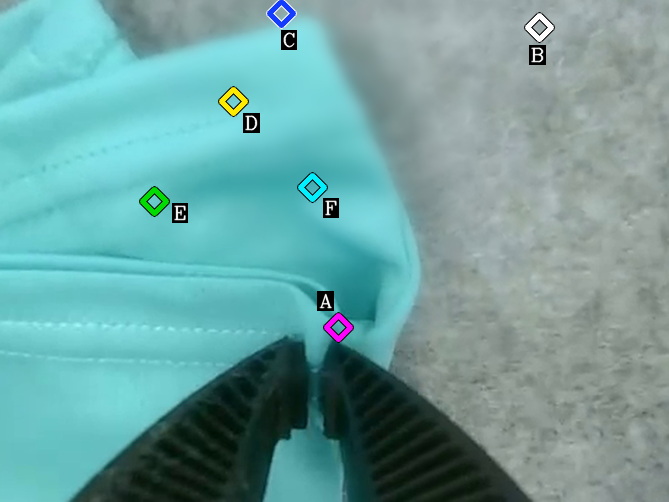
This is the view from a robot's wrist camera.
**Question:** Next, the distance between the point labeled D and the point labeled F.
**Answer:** 0.8 inches

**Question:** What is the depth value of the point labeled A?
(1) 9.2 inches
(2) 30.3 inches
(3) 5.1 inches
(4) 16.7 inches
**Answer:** 3

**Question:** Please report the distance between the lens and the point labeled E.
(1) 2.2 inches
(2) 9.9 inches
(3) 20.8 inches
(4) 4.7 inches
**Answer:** 4

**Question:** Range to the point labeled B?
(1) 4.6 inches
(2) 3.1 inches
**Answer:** 1

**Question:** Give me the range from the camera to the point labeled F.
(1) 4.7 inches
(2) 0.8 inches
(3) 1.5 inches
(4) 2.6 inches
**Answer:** 1

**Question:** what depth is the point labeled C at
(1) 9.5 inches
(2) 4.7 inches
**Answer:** 2

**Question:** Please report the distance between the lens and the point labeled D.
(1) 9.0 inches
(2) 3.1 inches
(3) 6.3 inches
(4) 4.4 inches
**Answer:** 4

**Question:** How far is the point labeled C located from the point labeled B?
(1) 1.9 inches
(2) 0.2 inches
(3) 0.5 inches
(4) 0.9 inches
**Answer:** 1

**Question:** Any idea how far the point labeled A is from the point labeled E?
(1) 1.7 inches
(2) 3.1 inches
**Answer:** 1

